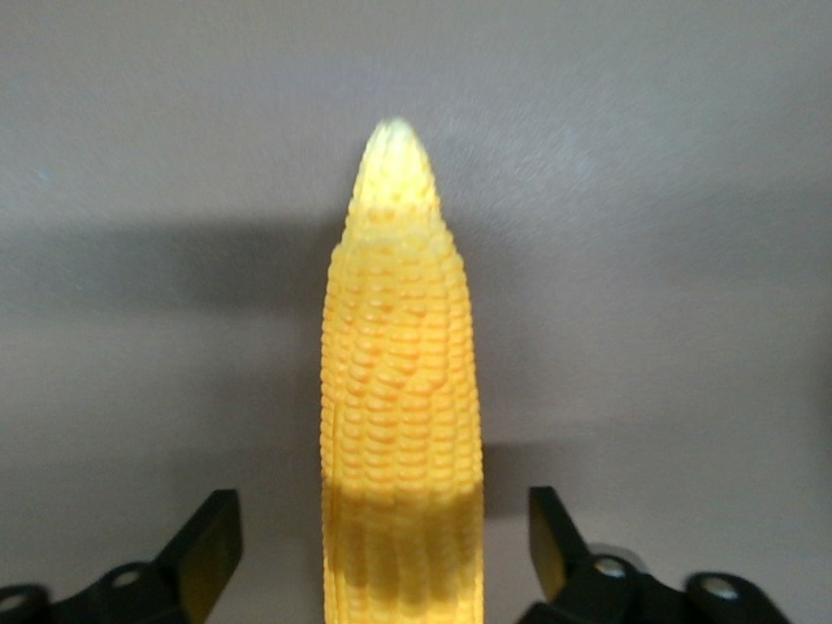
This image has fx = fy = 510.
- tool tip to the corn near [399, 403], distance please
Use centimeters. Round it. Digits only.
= 5
